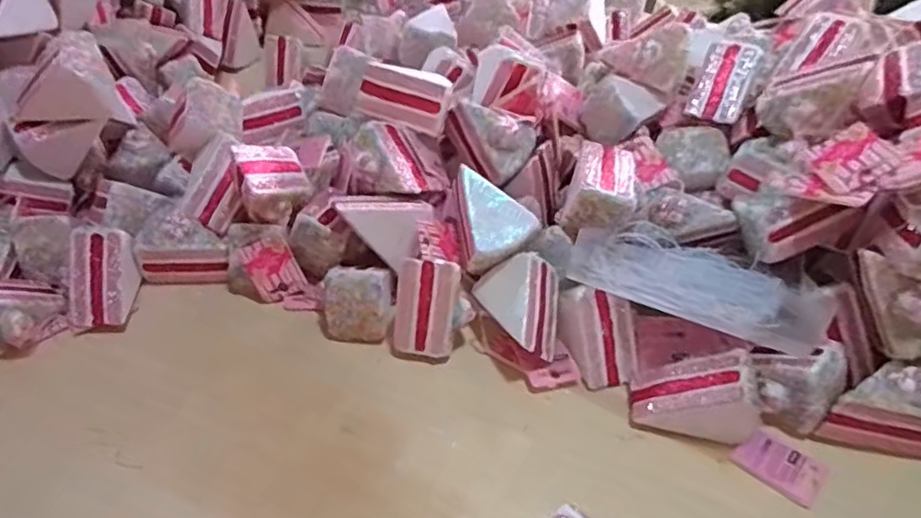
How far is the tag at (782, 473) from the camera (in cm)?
47.6
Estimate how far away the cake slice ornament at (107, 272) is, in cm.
55.8
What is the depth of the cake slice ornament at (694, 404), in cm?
48.1
